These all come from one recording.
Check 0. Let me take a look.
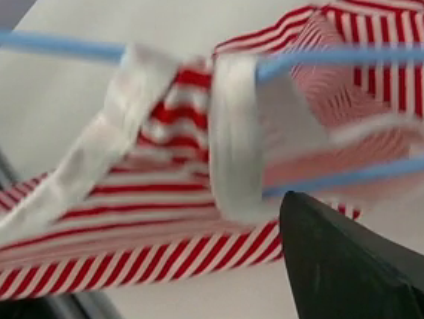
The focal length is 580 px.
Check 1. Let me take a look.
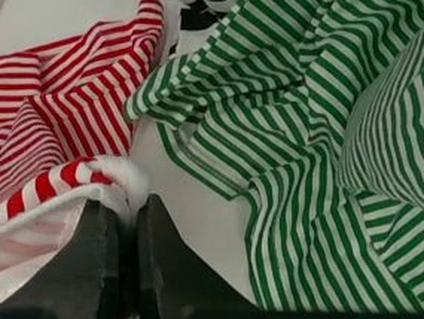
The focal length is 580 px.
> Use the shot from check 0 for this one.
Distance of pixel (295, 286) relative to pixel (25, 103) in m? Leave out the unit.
0.520
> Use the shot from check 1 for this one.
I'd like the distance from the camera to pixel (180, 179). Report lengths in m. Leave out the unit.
0.430
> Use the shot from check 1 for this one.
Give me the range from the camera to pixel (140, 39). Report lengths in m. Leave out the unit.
0.435
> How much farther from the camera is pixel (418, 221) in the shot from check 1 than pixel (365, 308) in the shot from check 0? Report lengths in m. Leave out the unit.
0.292
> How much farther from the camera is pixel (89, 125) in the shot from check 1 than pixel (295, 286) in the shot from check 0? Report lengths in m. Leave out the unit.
0.283
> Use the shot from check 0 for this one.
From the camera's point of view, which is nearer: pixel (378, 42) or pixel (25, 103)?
pixel (378, 42)
